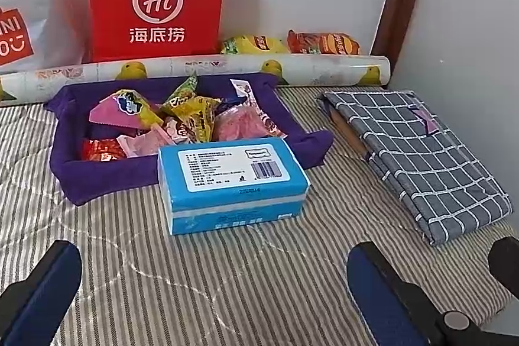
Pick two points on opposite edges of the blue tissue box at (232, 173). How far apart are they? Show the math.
Physical span: about 9.8 cm
Edge pixels: (228, 141), (239, 225)
Span in the image = sqrt((239 - 228)^2 + (225 - 141)^2) = 85 px
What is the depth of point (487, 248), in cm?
39.6
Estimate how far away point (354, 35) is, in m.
0.848
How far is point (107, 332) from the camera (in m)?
0.288
